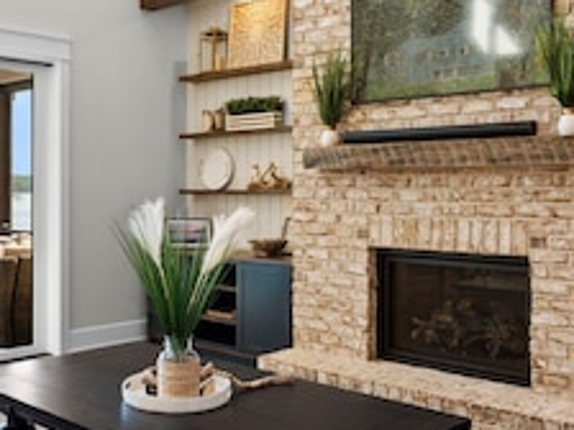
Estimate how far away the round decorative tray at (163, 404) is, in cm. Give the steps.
Endpoints: (120, 394), (232, 394)
Actual size ≈ 36.8 cm
Apparent size = 232 - 120 = 112 px
Focal length ≈ 800 px
Distance = focal length · actual size / apparent size = 800 · 36.8 / 112 = 262.9 cm
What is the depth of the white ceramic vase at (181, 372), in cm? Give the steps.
Endpoints: (171, 339), (171, 398)
Actual size ≈ 19.3 cm
Apparent size = 398 - 339 = 59 px
Distance = focal length · actual size / apparent size = 800 · 19.3 / 59 = 261.7 cm
